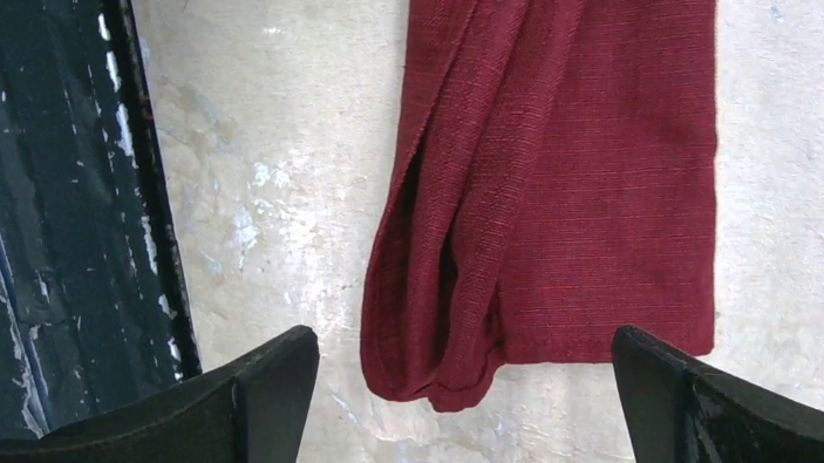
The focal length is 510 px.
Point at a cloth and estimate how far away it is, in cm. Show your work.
Pixel: (545, 239)
Edge pixels: (388, 202), (714, 202)
Size in the image = 714 − 388 = 326 px
Actual size ≈ 11.8 cm
Depth = focal length × actual size ÷ size in the image = 510 × 11.8 ÷ 326 = 18.5 cm
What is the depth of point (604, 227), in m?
0.192
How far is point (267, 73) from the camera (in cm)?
19.0
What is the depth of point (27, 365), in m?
0.212
